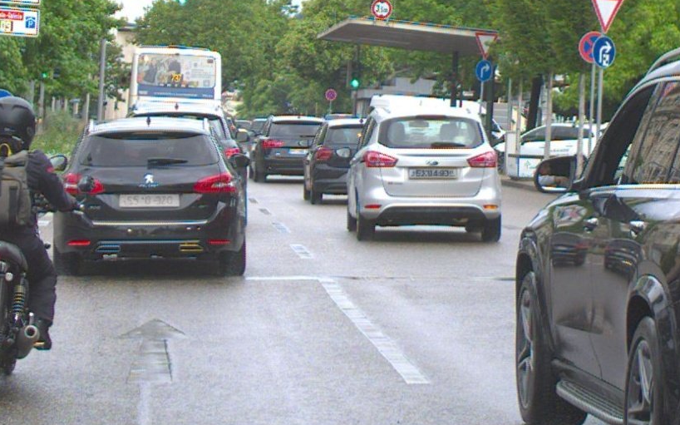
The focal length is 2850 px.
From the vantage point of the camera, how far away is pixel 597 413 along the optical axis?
521 inches

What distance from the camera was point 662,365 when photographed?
10527 millimetres

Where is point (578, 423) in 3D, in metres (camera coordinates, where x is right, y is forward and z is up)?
(1.10, 13.27, -0.97)

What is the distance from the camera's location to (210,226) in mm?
25232

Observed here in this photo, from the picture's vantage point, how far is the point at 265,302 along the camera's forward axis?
22433mm

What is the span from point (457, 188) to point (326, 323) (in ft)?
39.7

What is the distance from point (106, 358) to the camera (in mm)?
17464

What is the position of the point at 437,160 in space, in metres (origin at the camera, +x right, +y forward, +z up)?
(1.12, 32.56, 0.59)

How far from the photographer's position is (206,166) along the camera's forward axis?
2536 cm

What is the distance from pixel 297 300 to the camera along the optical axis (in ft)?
75.7

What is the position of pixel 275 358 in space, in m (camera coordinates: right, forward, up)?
(-0.40, 17.67, -0.89)

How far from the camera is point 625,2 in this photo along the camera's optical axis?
53.6 meters

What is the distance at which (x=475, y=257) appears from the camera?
29.5 m

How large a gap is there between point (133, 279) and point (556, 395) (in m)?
12.2
